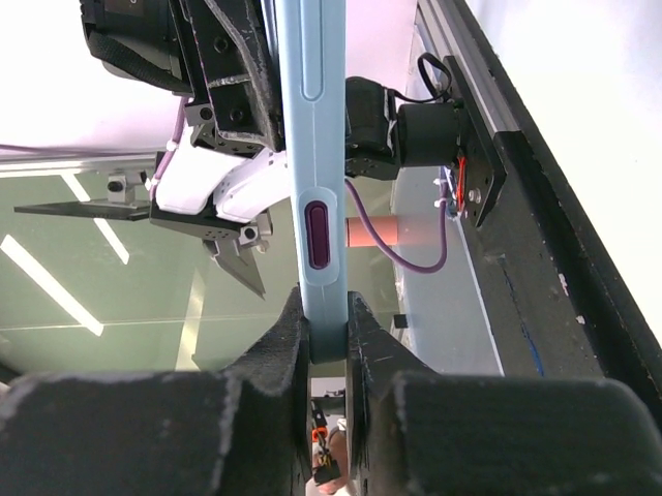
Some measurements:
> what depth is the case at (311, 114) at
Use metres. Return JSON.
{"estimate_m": 0.086}
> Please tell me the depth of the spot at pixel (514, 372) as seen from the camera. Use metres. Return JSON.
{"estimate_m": 0.314}
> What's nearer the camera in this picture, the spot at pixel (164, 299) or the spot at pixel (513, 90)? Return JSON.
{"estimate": "spot at pixel (513, 90)"}
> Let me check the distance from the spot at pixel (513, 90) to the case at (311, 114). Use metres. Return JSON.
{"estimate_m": 0.294}
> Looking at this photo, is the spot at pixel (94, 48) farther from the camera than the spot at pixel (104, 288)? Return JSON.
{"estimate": false}
